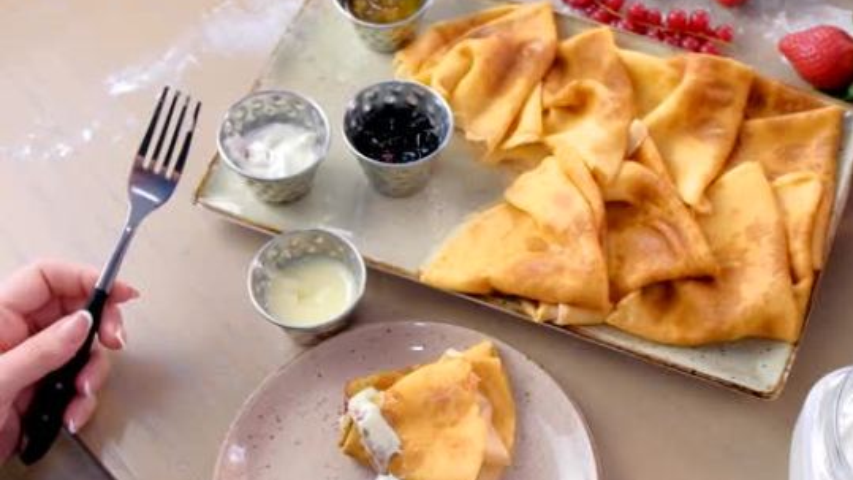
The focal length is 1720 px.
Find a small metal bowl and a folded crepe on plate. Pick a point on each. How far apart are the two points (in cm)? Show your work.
Small metal bowl: pixel (293, 254), depth ≈ 84.5 cm
Folded crepe on plate: pixel (735, 281), depth ≈ 83.6 cm
Difference across the image ≈ 21.6 cm
Depth difference = 84.5 − 83.6 = 0.9 cm
Total distance = √(difference across the image² + depth difference²) = √(21.6² + 0.9²) = 21.6 cm
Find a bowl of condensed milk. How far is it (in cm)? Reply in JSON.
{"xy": [307, 282], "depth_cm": 84.4}
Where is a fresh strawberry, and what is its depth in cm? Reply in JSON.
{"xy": [841, 57], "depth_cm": 91.3}
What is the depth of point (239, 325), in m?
0.851
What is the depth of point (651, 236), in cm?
85.3
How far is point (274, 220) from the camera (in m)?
0.868
